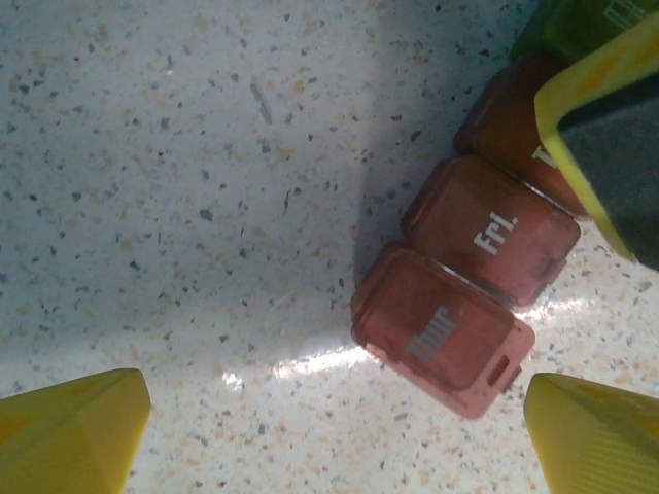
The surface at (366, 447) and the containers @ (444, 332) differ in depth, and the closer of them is the containers @ (444, 332).
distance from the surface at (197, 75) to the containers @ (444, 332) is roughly 4 inches
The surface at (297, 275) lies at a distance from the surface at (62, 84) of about 3 inches.
